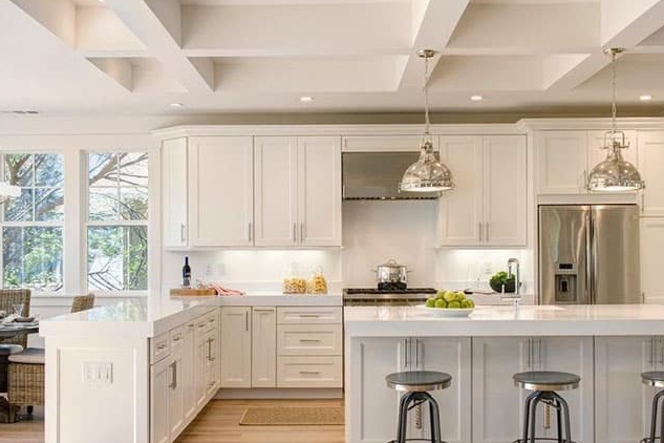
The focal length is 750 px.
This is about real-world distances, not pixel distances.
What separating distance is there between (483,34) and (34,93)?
3846 millimetres

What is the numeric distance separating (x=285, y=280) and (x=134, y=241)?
1.69m

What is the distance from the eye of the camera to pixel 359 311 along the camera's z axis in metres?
4.97

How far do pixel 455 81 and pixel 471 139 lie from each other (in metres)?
1.09

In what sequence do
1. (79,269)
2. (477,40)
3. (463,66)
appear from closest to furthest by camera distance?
(477,40)
(463,66)
(79,269)

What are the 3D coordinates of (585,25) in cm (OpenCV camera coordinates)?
(164, -126, 489)

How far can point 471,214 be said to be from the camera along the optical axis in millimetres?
7105

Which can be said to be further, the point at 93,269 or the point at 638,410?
the point at 93,269

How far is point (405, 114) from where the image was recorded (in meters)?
7.56

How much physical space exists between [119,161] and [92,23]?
2.90 m

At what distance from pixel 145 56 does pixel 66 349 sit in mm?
2043

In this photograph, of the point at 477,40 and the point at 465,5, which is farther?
the point at 477,40

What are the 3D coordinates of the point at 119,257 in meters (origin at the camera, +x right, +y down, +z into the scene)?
(-2.17, 0.37, 7.69)

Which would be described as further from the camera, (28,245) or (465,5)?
(28,245)

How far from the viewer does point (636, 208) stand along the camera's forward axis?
682 cm

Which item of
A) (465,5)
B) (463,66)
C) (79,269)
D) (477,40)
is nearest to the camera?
(465,5)

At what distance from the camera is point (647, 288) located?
270 inches

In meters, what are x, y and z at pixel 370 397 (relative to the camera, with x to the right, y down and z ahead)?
(0.23, 1.05, 4.50)

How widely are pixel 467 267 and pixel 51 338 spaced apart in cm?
442

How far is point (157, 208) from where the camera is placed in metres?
7.50

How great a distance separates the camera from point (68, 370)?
13.8ft

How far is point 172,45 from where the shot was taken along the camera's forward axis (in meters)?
4.84

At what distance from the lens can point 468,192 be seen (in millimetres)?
7116
